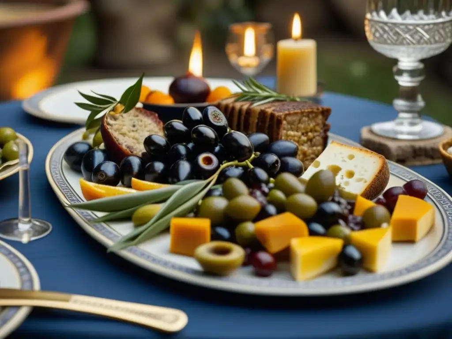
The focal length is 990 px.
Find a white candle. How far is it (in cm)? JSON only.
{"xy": [297, 63], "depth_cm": 112.6}
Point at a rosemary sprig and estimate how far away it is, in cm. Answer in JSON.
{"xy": [260, 93], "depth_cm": 99.0}
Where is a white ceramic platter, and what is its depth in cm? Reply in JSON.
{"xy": [114, 88], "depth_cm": 118.5}
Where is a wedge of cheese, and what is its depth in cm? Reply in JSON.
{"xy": [353, 169], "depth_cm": 83.8}
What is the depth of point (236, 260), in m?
0.699
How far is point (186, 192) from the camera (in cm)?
77.3
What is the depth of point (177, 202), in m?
0.768
